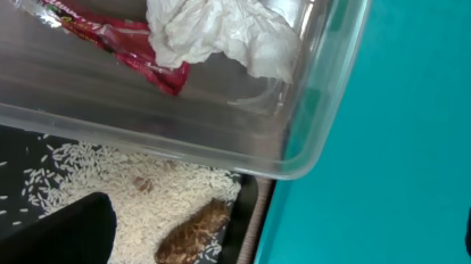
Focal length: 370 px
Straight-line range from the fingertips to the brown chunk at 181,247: 24.7 centimeters.
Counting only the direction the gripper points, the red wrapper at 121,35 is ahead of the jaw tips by 17.2 centimeters.
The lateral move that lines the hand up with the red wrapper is 11.8 centimeters left.
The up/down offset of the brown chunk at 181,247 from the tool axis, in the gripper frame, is 18.2 centimeters down.
